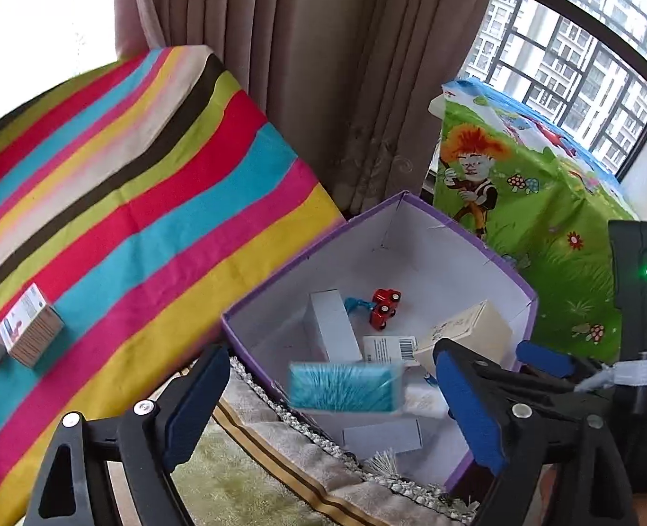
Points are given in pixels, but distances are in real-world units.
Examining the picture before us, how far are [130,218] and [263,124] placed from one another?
20.6cm

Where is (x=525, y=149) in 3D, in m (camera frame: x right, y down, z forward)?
(0.366, -0.209, 0.411)

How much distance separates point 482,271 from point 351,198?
781 mm

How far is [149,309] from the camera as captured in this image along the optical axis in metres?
0.231

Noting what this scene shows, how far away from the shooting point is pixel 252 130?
1.130 ft

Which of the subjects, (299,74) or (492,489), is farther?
(299,74)

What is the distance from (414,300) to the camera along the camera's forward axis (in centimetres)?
40.9

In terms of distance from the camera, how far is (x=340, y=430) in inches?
10.99

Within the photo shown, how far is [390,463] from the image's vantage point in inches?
6.59

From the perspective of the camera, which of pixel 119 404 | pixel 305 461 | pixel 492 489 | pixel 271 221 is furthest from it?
pixel 271 221

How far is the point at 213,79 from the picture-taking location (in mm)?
339

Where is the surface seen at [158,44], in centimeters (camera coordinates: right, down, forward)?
(-32.7, -43.0, 38.4)

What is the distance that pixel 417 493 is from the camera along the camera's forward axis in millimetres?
123

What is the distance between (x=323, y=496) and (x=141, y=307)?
0.219 meters

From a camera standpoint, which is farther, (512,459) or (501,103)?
(501,103)

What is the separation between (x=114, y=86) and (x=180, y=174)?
0.332 m

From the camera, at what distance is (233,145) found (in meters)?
0.358

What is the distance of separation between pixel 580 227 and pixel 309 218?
493mm

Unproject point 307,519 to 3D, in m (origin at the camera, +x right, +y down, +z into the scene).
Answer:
(-0.008, 0.116, 0.094)

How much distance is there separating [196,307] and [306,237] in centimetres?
13.7

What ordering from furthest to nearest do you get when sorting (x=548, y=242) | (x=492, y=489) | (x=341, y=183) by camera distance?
(x=341, y=183) > (x=548, y=242) > (x=492, y=489)

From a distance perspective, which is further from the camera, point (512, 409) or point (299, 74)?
point (299, 74)

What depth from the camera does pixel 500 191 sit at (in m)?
0.463
